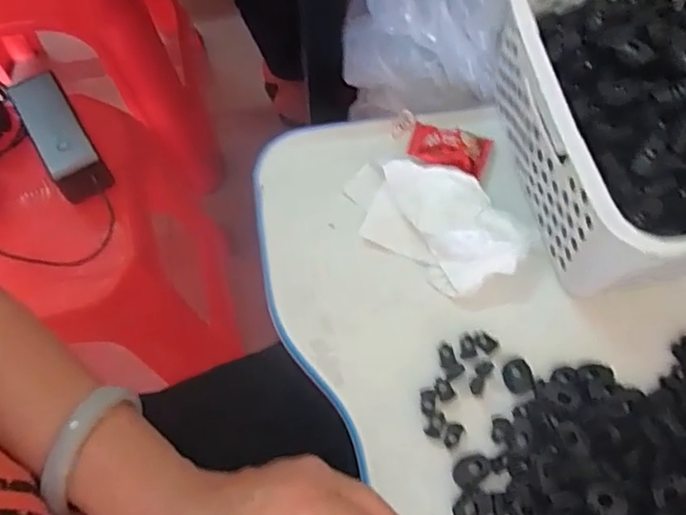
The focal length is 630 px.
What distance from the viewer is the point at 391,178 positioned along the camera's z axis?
421 millimetres

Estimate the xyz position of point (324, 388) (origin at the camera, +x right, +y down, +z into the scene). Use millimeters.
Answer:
(-11, 79, 377)

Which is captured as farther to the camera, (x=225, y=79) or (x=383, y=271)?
(x=225, y=79)

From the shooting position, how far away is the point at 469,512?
1.123ft

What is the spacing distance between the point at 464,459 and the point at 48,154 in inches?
18.77

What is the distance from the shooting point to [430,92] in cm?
49.5

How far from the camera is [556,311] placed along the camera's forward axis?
39.8cm

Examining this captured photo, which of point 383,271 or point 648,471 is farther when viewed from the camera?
point 383,271

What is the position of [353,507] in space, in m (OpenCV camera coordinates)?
(0.005, 0.109, 0.275)

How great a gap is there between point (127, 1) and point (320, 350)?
2.152 feet

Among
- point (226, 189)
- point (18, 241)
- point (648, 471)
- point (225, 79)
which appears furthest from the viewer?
point (225, 79)

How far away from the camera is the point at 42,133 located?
605 millimetres

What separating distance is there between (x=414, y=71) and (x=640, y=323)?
0.811ft

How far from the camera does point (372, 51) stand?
50.1 centimetres

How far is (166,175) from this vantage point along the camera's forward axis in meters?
0.956

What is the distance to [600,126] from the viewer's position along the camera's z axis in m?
0.356

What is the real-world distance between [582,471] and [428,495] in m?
0.084

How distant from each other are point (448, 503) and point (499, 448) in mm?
43

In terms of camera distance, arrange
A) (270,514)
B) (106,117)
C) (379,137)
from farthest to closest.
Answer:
(106,117), (379,137), (270,514)

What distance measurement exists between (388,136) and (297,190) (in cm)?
7.9

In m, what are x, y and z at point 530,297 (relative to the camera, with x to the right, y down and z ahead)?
(0.120, 0.025, 0.403)

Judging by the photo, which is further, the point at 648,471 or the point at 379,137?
the point at 379,137

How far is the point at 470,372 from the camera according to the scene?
1.243ft
